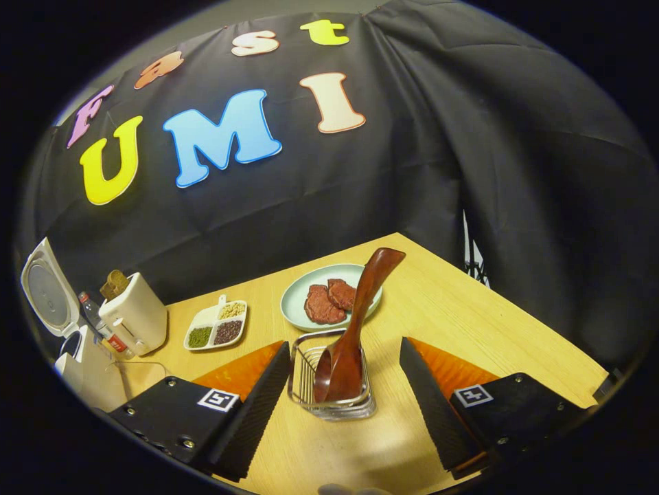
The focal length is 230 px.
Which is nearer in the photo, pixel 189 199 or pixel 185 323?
pixel 185 323

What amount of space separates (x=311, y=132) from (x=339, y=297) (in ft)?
1.74

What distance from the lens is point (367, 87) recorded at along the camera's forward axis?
1.805 feet

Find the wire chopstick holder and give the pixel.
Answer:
(357, 401)

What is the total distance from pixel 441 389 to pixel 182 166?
2.462 feet

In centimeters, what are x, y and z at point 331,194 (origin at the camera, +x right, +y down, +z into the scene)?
(0.4, -18.0, 64.4)

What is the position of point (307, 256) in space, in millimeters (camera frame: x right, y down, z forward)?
(-70, 30, 694)

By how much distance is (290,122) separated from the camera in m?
0.56

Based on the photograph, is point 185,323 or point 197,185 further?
point 197,185

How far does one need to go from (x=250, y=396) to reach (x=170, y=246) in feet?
2.27

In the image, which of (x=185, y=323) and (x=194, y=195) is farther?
(x=194, y=195)

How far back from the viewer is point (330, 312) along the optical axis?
1.186ft

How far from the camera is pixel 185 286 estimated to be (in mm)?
622

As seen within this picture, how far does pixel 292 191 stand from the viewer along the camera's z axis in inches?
24.56

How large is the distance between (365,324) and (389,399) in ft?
0.49

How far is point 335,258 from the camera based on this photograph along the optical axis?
1.882 feet

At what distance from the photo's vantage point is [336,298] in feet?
1.24

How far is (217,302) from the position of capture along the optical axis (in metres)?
0.51
